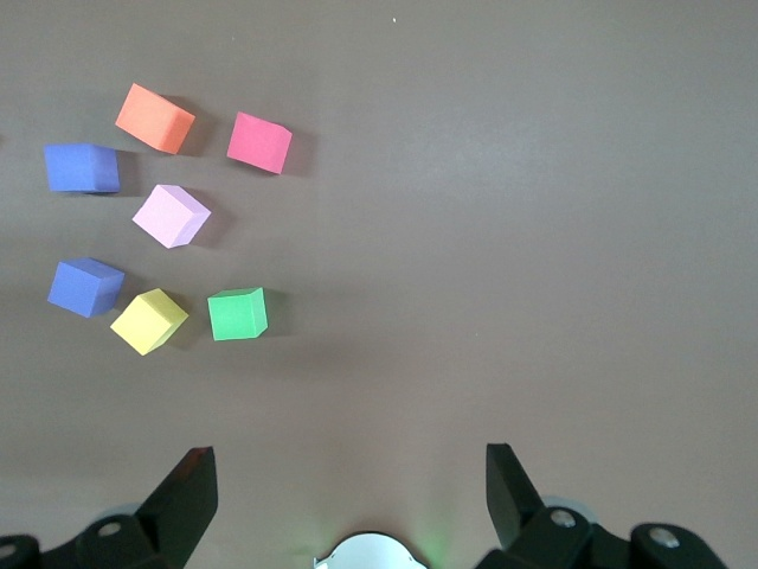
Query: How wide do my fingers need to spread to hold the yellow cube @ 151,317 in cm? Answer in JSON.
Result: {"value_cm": 8.1}
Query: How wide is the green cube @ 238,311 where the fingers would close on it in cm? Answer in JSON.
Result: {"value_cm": 7.6}
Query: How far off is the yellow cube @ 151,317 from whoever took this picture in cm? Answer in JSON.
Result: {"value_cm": 62.5}
